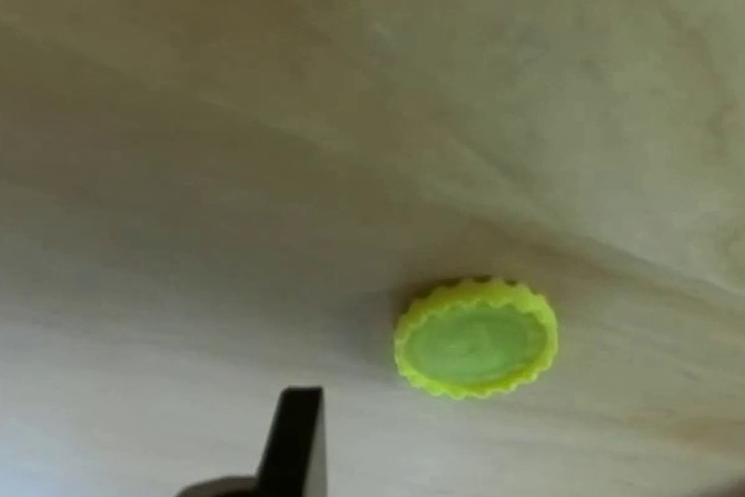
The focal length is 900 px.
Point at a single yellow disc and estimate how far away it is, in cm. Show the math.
Position in the image: (477, 339)
Edge pixels: (392, 337), (559, 337)
Size in pixels = 559 - 392 = 167 px
Physical size ≈ 3.2 cm
Depth = focal length * physical size / size in pixels = 900 * 3.2 / 167 = 17.2 cm
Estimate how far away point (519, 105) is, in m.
0.137
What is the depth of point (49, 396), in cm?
19.0
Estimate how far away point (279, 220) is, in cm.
15.3
